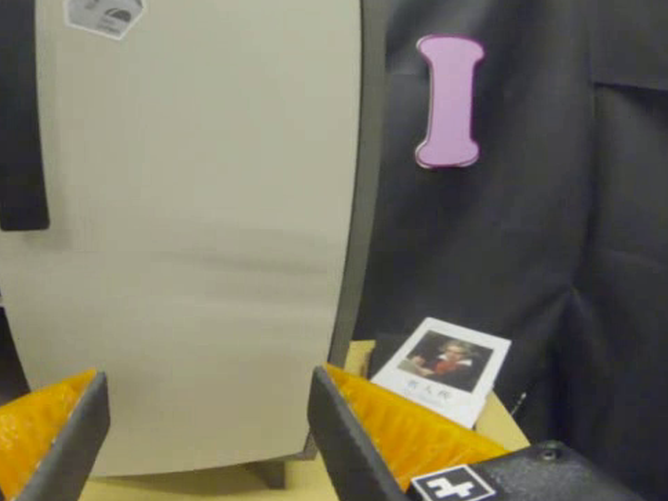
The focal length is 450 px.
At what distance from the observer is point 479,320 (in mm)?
1135

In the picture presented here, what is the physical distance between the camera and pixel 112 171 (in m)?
0.231

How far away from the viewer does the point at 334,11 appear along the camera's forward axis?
248 mm

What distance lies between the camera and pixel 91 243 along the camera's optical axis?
0.806ft

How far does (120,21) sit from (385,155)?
0.785 m

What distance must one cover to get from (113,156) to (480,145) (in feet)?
2.850

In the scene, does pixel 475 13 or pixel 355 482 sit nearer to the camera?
pixel 355 482

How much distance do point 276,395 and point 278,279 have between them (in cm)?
13.5

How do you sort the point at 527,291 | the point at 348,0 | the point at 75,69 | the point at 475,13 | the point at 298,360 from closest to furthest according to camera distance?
the point at 75,69, the point at 348,0, the point at 298,360, the point at 475,13, the point at 527,291

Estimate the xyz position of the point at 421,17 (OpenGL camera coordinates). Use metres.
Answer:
(0.225, 0.539, -0.812)

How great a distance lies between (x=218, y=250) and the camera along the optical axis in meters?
0.285

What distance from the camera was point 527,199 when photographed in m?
0.979

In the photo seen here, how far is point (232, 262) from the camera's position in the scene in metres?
0.294

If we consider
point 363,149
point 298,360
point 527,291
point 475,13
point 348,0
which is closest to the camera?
point 348,0

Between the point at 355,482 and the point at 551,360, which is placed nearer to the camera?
the point at 355,482

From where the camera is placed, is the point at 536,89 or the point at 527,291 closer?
the point at 536,89

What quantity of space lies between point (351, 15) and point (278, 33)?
5.6 centimetres

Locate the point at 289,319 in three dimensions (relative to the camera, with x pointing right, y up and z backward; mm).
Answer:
(-33, -60, -337)

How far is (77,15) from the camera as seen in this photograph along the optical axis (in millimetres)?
180

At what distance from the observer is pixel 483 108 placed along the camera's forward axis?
2.942 feet

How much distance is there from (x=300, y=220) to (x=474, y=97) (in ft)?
2.497

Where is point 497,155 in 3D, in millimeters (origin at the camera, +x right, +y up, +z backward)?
(386, 226, -942)

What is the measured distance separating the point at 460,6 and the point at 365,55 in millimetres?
733
